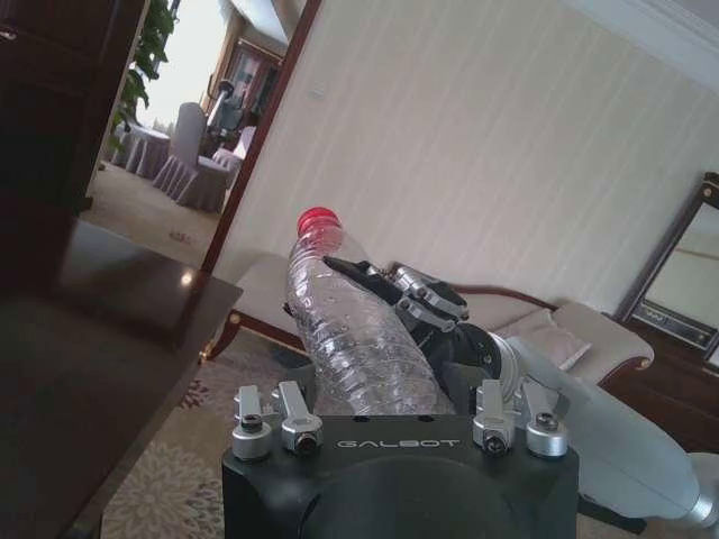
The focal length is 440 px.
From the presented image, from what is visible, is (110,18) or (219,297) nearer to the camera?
(219,297)

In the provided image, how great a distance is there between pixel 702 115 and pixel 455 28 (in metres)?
1.552

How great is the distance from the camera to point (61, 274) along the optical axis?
0.514 meters

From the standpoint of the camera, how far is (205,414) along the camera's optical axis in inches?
63.66

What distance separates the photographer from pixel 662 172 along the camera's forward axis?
2628 mm

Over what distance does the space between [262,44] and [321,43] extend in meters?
2.290

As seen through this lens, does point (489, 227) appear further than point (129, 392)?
Yes

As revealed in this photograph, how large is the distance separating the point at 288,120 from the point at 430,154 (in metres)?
0.801

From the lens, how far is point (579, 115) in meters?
2.494

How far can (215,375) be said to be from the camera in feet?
6.139

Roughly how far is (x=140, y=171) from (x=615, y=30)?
12.212 feet

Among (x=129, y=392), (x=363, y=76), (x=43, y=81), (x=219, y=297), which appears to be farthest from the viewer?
(x=363, y=76)

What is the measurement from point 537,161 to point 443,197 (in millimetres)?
584

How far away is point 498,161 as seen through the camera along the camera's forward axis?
2.523 metres

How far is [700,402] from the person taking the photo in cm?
239.3

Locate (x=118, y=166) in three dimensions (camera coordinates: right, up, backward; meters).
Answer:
(-2.237, 0.996, -4.056)

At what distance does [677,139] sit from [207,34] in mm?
3801

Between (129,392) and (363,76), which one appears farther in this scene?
(363,76)

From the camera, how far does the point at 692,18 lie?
2235 mm

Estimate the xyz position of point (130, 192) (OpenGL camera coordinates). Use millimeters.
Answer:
(-1908, 681, -3650)

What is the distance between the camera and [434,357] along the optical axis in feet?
1.035

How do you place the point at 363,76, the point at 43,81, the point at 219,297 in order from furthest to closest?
the point at 363,76, the point at 43,81, the point at 219,297

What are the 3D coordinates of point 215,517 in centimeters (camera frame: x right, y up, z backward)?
(-41.4, -68.8, -124.7)
